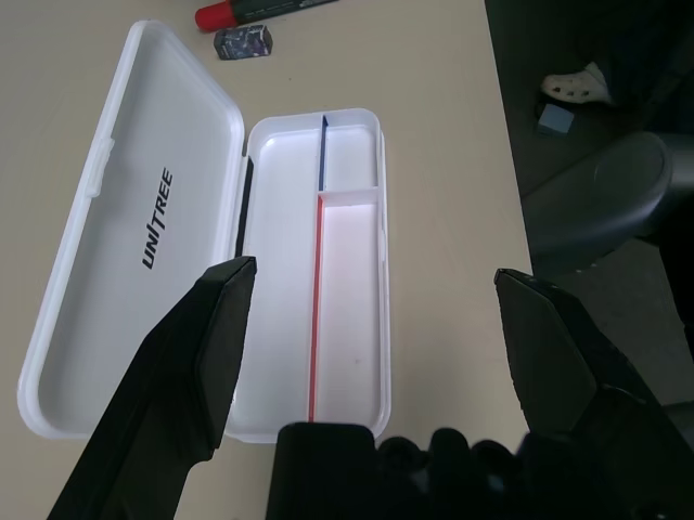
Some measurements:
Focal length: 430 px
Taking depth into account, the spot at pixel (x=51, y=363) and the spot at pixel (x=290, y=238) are 13.5 cm apart.
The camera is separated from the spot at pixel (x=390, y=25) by 31.6 cm.
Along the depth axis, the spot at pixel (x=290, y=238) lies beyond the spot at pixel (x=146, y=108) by 4.4 cm.
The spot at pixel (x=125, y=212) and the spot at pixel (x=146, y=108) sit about 5.7 cm from each other.
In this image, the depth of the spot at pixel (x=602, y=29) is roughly 115.4 cm.
